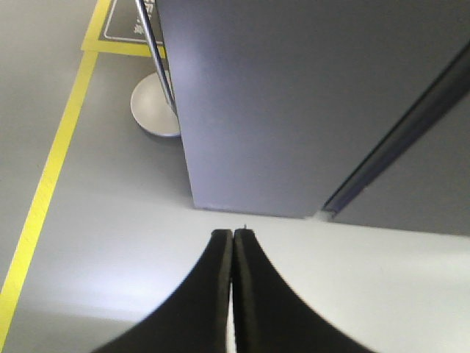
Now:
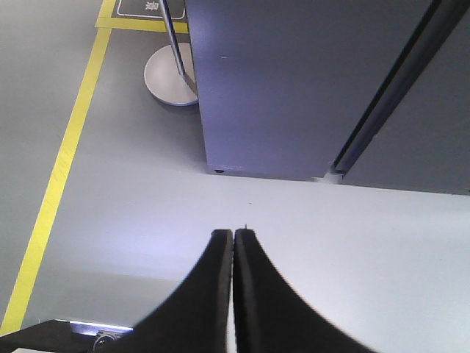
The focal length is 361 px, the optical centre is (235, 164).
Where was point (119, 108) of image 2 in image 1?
[103, 138]
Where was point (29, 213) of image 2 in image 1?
[6, 251]
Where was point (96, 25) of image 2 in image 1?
[82, 48]
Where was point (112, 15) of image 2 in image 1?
[99, 38]
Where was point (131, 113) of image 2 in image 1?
[116, 144]
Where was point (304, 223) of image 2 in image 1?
[292, 266]
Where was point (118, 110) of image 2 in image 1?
[103, 140]
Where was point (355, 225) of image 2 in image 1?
[344, 268]
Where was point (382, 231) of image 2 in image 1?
[372, 274]
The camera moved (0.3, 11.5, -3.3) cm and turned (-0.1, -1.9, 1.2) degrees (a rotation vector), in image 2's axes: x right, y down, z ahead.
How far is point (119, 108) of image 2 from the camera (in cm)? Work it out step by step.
In image 1: (103, 138)
Lens distortion: small
With the camera's turn undone = (103, 138) rotated by (0.1, 1.9, -1.2) degrees = (116, 140)
Parallax in y = 140 - 108 = 32 px
Pixels from centre = 140 - 164 = -24 px
Depth = (focal length * move down - pixels from centre * move ahead) / parallax = (361 * 11.5 - (-24) * (-3.3)) / 32 = (4151.5 - 79.2) / 32 = 4072.3 / 32 = 127.3 cm
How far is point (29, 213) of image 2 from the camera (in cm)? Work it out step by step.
In image 1: (6, 251)
Lens distortion: small
With the camera's turn undone = (6, 251) rotated by (0.1, 1.9, -1.2) degrees = (24, 253)
Parallax in y = 253 - 213 = 40 px
Pixels from centre = 253 - 164 = 89 px
Depth = (focal length * move down - pixels from centre * move ahead) / parallax = (361 * 11.5 - 89 * (-3.3)) / 40 = (4151.5 - (-293.7)) / 40 = 4445.2 / 40 = 111.1 cm
